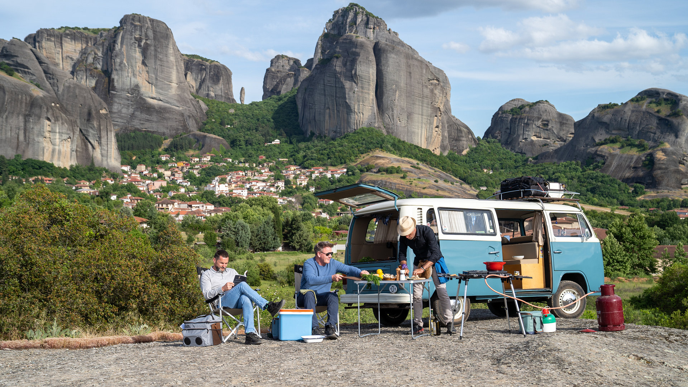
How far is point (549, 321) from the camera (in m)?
7.777
